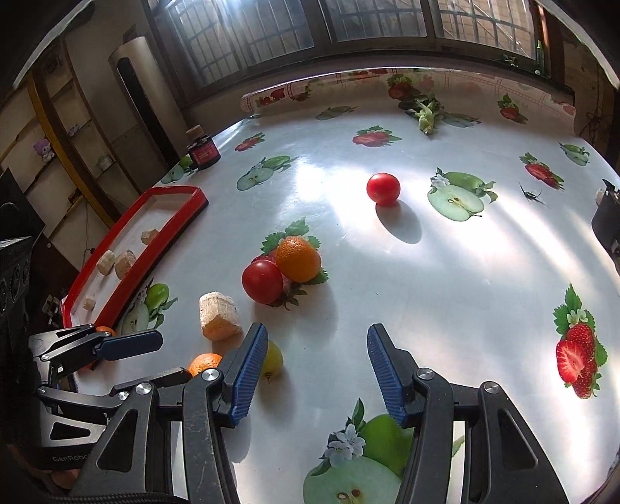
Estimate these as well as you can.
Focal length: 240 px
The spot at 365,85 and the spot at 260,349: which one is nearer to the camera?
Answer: The spot at 260,349.
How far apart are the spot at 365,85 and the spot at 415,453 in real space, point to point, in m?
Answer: About 0.619m.
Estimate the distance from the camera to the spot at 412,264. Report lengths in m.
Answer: About 0.174m.
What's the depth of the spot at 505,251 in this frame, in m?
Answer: About 0.155m.
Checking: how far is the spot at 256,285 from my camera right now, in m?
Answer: About 0.170m.
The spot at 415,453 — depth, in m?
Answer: About 0.044m.
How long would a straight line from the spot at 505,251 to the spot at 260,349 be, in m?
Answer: About 0.199m.
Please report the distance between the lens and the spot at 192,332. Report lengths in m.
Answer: About 0.185m.
